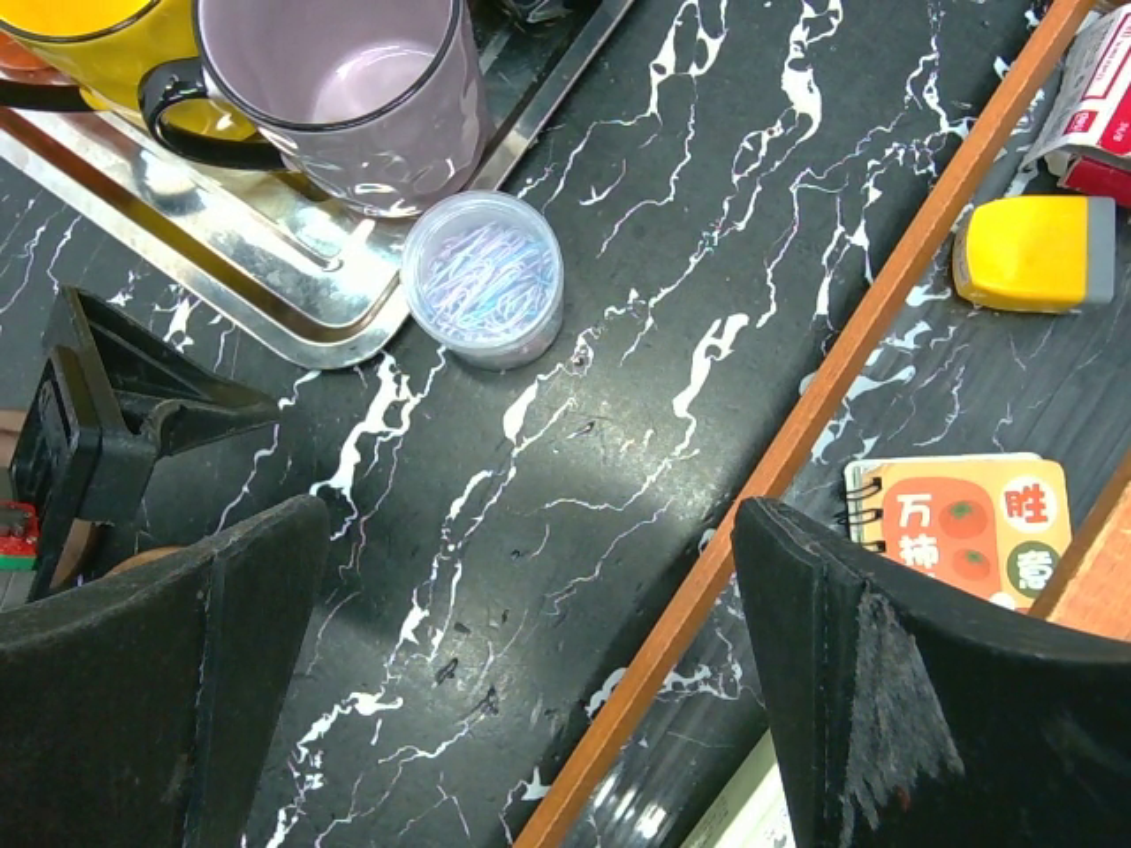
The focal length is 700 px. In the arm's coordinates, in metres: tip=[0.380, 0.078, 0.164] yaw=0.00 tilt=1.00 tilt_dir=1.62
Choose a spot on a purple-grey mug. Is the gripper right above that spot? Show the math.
Purple-grey mug: at (363, 89)
Where the gripper would land: (564, 511)
Offset right in the picture ~ -0.087 m
Offset up in the picture ~ 0.186 m
Picture right, in the arm's axes = (cos(yaw), sin(yaw)) = (cos(0.00), sin(0.00)) = (1.000, 0.000)
Picture up, in the arm's axes = (-sin(yaw), cos(yaw)) = (0.000, 1.000)
Move = offset right * picture right + offset up * picture up = -0.087 * (1.000, 0.000) + 0.186 * (0.000, 1.000) = (-0.087, 0.186) m
Goal = tip + move = (0.380, 0.078) + (-0.087, 0.186) = (0.293, 0.264) m
Distance to move = sqrt((-0.087)**2 + 0.186**2) = 0.205 m
Lined up (within 0.02 m)? 0.205 >= 0.02, so no
